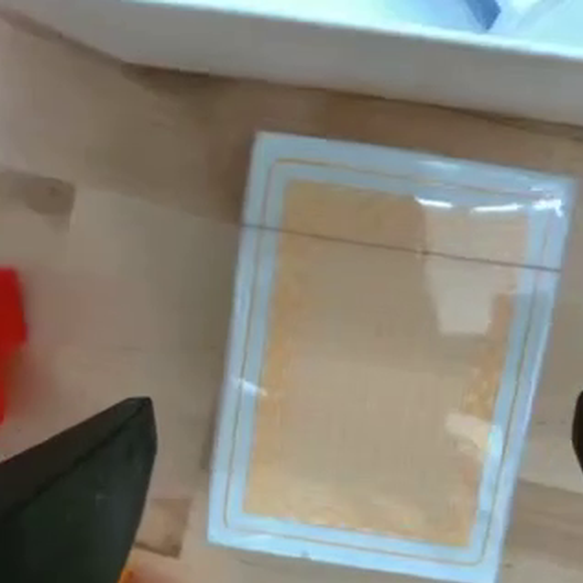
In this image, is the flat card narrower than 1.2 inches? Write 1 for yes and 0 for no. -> 0
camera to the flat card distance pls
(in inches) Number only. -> 5
